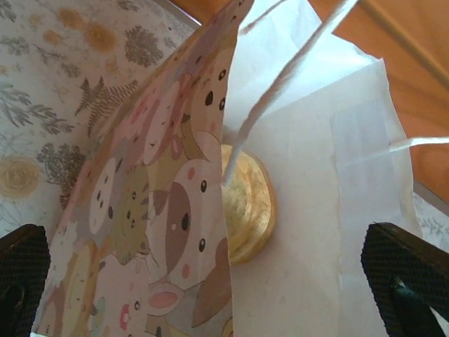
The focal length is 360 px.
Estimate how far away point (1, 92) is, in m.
0.351
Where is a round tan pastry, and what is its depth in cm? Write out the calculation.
Location: (249, 196)
Opposite edges: (244, 152), (255, 254)
Size in the image = √((255 − 244)² + (254 − 152)²) = 103 px
True size ≈ 7.5 cm
Distance = focal length × true size / size in the image = 360 × 7.5 / 103 = 26.2 cm
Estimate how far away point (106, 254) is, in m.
0.196
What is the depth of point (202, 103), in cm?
15.7
